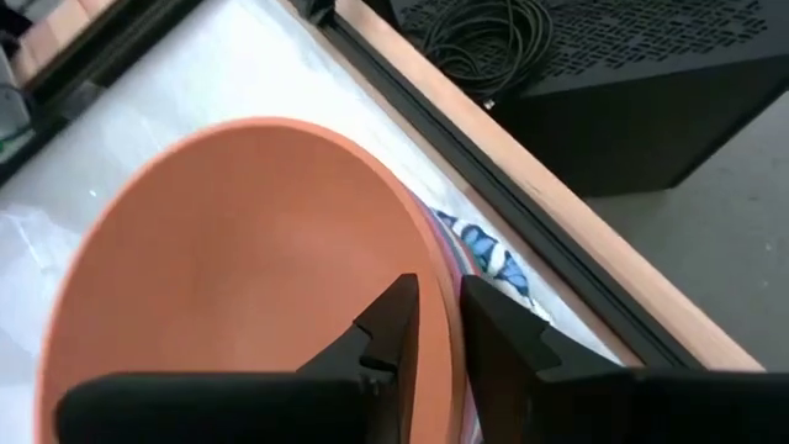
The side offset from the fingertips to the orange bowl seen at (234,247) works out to 7.9 cm to the left.
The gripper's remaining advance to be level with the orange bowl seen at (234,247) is 5.6 cm.
